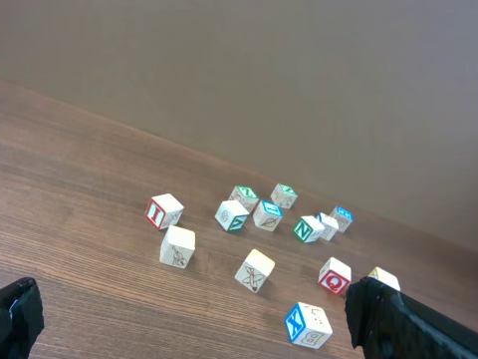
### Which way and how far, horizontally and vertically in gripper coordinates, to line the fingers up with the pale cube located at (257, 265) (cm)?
right: 6.4, down: 17.1

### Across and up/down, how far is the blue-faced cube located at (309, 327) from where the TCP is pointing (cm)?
right: 10.6, down: 19.2

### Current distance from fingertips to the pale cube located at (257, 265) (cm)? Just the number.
27.9

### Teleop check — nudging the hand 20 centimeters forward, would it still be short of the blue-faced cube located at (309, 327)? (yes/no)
No

